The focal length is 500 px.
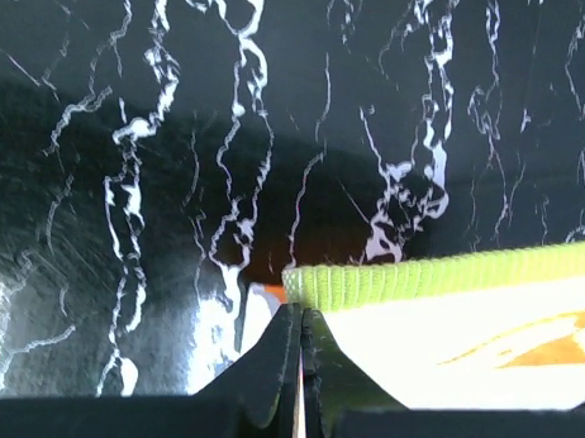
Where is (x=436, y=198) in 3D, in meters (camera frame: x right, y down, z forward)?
(0.099, -0.014, 0.339)

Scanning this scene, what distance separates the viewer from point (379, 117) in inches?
12.79

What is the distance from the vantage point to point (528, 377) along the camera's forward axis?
0.652ft

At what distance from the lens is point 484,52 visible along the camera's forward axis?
35.2 cm

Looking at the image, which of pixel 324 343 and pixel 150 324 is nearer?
pixel 324 343

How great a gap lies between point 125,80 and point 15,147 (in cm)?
6.6

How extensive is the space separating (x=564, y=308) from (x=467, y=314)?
0.139ft

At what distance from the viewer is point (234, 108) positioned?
295 millimetres

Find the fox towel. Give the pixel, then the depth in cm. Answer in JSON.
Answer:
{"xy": [510, 328], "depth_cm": 17.5}

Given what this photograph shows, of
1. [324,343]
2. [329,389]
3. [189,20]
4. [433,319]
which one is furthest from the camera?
[189,20]

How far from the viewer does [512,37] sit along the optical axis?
36.0 centimetres

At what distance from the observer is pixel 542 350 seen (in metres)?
0.19

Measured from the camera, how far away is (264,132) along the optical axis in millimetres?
300

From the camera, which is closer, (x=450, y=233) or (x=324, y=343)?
(x=324, y=343)

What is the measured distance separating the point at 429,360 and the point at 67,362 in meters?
0.20

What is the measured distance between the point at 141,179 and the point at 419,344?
0.594ft

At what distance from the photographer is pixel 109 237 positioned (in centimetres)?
27.2

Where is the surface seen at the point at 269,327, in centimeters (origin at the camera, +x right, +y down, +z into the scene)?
(-0.6, 2.6, 11.8)
